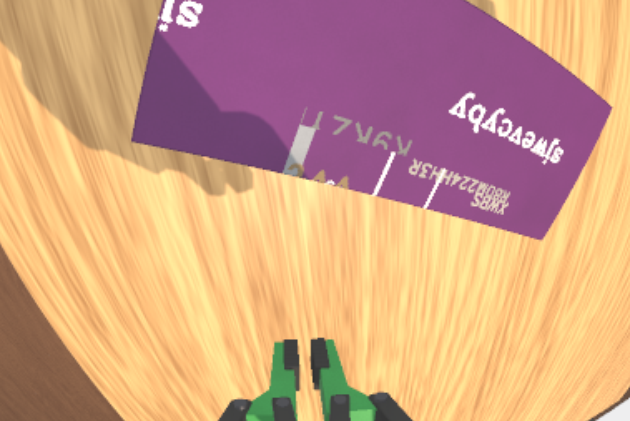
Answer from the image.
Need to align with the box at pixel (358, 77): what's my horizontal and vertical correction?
Right by 1cm, up by 11cm
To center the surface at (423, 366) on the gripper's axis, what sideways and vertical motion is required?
Right by 14cm, down by 16cm
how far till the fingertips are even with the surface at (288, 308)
~12cm
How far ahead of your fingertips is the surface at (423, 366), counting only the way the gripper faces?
~16cm
